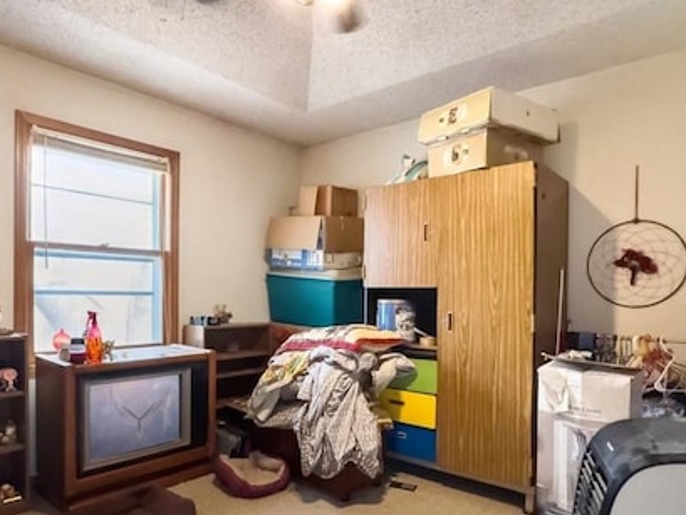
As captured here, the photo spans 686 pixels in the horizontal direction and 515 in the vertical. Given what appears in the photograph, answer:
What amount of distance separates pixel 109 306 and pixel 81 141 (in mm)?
1051

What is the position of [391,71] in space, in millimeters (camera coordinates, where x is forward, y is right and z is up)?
(2946, 278, 1102)

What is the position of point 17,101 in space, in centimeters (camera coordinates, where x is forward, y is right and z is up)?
(258, -183, 86)

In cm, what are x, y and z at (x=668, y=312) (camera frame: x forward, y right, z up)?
(268, 178, -32)

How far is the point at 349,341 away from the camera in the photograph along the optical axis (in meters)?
2.66

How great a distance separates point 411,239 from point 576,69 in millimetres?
1376

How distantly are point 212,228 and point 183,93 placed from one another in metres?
0.96

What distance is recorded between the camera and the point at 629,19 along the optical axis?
2456 mm

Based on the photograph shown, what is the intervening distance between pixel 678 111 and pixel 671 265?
2.72 feet

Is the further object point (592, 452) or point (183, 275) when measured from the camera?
point (183, 275)

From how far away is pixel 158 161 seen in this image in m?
3.25

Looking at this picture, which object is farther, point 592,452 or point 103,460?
point 103,460

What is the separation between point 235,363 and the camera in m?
3.49

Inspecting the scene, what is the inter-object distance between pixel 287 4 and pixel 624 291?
2.45 metres

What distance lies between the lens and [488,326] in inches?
101

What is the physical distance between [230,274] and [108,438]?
1.60 meters

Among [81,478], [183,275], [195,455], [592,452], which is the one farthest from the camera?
[183,275]

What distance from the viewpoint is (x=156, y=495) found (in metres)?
2.18

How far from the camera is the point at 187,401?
106 inches

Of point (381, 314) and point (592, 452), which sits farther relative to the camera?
point (381, 314)

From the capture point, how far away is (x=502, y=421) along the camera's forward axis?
2.47 m

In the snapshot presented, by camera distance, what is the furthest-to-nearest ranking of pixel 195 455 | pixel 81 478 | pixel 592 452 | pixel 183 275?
pixel 183 275 → pixel 195 455 → pixel 81 478 → pixel 592 452

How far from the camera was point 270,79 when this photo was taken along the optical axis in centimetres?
306
